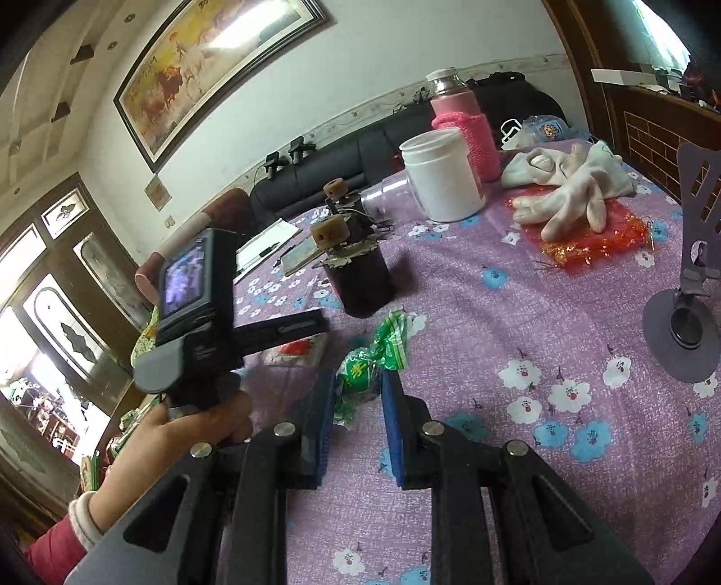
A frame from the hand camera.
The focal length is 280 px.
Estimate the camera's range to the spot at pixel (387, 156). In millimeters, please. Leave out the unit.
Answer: 1199
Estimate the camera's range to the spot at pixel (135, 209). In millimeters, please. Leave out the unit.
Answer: 2106
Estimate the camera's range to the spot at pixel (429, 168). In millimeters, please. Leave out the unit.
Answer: 284
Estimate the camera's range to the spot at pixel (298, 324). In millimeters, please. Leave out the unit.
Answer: 204
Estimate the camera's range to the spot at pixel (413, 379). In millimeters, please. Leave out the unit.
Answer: 192
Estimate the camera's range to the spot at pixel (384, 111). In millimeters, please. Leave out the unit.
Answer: 1267
